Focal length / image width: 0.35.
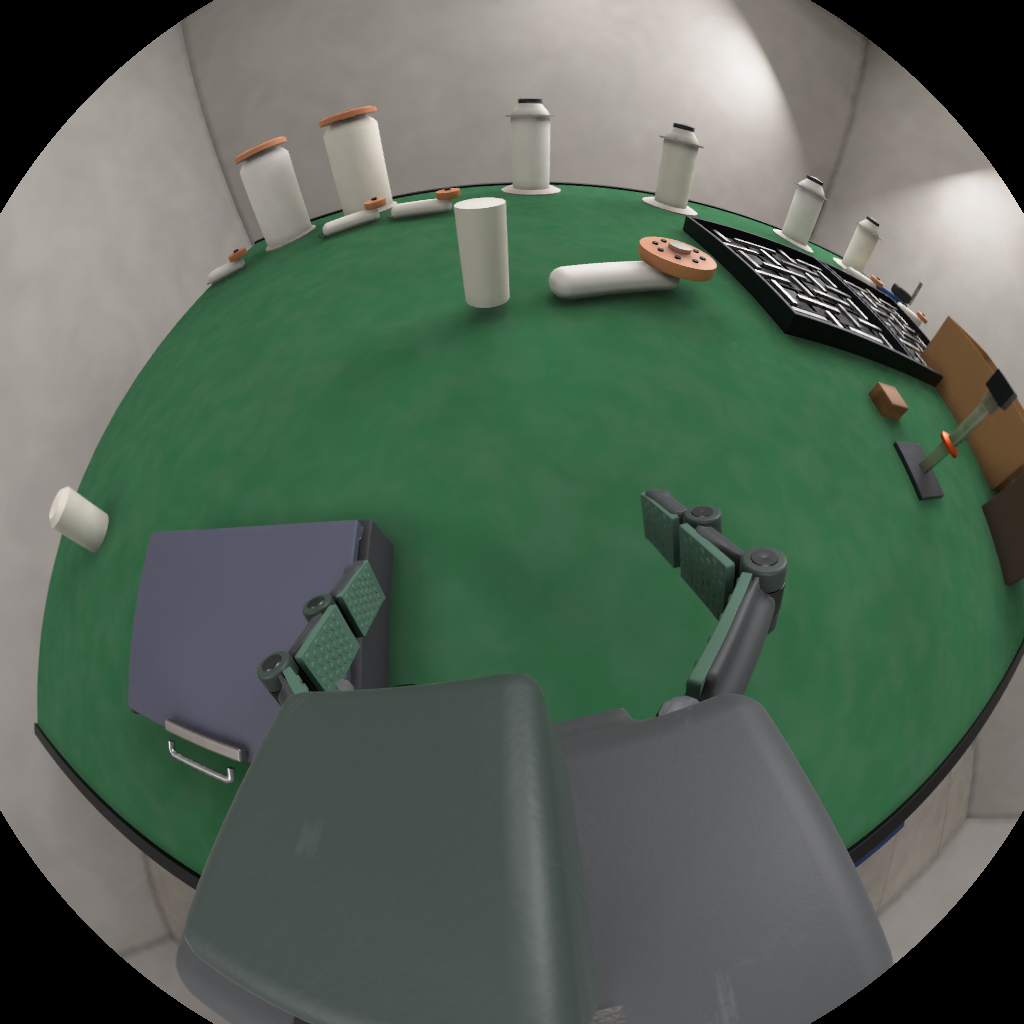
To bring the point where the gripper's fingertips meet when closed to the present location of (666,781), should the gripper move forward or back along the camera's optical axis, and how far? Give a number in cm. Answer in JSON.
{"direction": "back", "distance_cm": 13.9}

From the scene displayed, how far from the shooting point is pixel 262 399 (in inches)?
14.42

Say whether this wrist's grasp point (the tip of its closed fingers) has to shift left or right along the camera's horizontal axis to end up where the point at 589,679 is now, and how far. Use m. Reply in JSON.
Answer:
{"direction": "right", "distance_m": 0.057}

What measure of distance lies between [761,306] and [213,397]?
916 mm

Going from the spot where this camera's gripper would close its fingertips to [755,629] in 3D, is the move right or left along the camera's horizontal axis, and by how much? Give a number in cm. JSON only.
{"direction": "right", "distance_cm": 6.7}

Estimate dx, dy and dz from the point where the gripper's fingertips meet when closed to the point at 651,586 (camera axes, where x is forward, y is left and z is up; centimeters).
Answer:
(8.0, -10.9, -3.8)

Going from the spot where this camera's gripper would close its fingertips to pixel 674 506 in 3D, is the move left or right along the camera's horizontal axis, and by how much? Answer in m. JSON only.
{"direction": "right", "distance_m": 0.071}

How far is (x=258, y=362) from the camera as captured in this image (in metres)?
0.408

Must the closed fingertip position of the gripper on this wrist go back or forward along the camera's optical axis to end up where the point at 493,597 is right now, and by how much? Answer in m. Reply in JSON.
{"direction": "forward", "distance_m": 0.081}

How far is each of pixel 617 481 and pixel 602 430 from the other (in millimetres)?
56

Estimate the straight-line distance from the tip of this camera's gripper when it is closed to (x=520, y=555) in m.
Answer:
0.097

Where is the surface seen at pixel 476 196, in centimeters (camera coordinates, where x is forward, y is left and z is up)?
(74.6, 10.3, 91.3)

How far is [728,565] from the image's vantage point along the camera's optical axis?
0.094m

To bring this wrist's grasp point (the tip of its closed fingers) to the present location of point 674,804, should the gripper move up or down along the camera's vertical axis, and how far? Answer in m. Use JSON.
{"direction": "down", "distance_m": 0.016}

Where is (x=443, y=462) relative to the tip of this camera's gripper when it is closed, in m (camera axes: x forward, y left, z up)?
(0.135, 0.056, 0.062)

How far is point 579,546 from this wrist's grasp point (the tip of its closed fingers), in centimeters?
11.2

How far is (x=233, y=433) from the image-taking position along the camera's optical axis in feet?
1.126

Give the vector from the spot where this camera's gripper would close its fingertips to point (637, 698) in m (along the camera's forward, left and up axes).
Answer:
(0.044, -0.091, -0.111)

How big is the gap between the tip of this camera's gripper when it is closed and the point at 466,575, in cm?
9.8

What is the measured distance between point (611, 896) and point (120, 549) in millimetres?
604
